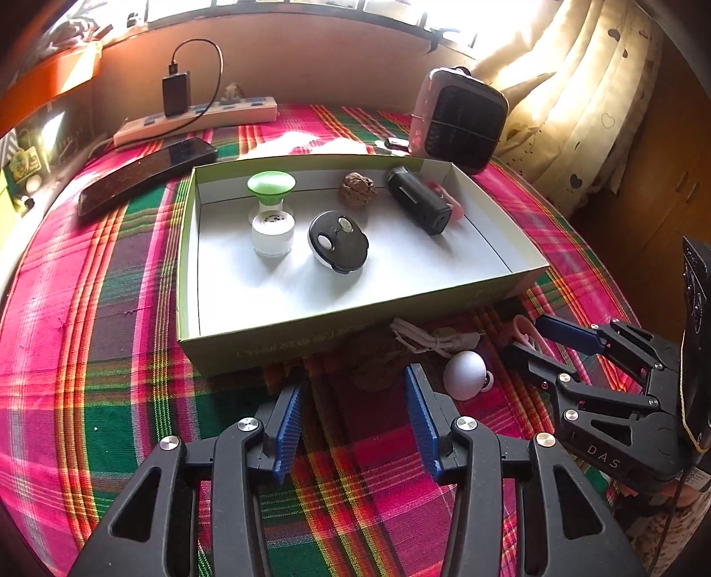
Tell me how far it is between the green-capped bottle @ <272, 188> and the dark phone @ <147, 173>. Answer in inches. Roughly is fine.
6
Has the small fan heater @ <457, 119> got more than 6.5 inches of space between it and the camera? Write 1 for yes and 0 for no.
1
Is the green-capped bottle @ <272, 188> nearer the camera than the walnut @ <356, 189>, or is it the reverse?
green-capped bottle
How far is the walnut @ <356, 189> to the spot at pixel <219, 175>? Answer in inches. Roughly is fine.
4
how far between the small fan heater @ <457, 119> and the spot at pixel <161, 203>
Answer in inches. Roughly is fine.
13
